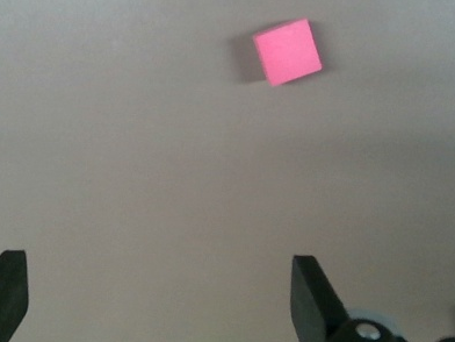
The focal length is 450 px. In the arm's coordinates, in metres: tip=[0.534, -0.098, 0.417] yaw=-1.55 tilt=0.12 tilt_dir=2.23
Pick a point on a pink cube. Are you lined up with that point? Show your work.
Pink cube: at (288, 52)
Going straight down, the gripper lands at: (211, 106)
Offset right in the image: about 0.089 m
Offset up in the image: about 0.068 m
Image right, in the arm's axes = (cos(yaw), sin(yaw)) = (cos(-1.55), sin(-1.55)) = (0.021, -1.000)
Image up, in the arm's axes = (-sin(yaw), cos(yaw)) = (1.000, 0.021)
Move = offset right * image right + offset up * image up = 0.089 * (0.021, -1.000) + 0.068 * (1.000, 0.021) = (0.070, -0.088) m
Goal = tip + move = (0.534, -0.098) + (0.070, -0.088) = (0.604, -0.186) m
Length of the move = sqrt(0.070^2 + (-0.088)^2) = 0.112 m
Lined up (within 0.02 m)? 0.112 >= 0.02, so no
